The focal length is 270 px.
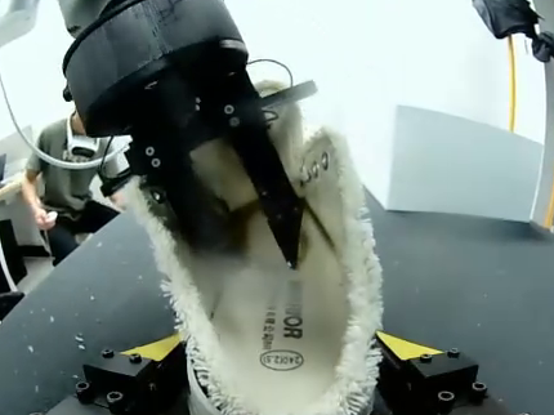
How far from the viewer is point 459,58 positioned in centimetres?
127.1

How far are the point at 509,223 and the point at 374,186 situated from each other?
0.766 feet

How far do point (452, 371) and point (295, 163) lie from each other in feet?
0.44

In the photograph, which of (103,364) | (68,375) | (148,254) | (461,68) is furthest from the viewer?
(461,68)

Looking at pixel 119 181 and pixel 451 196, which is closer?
pixel 119 181

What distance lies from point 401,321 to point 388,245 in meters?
0.11

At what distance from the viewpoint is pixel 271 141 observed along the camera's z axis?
14.8 centimetres

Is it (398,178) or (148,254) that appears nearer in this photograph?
(148,254)

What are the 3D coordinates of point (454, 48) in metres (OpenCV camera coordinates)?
(1.106, -1.073, 1.253)

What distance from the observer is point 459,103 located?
54.05 inches

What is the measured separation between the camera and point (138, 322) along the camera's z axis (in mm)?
140

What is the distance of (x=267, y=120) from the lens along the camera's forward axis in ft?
0.49

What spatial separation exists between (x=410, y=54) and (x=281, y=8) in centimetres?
80.0

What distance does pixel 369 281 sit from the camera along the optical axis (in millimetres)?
85

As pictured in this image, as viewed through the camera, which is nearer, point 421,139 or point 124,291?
point 124,291

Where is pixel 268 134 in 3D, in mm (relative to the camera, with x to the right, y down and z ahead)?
(-5, -40, 147)

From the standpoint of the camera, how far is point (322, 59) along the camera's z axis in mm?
1387

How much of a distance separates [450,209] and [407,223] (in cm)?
10.0

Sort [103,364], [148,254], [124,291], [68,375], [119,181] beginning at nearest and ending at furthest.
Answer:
[103,364]
[68,375]
[119,181]
[124,291]
[148,254]

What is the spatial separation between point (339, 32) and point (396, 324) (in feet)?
5.38

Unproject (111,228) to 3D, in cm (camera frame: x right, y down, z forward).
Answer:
(-20.3, 2.0, 28.9)

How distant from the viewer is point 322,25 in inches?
51.78

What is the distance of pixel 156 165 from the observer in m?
0.14
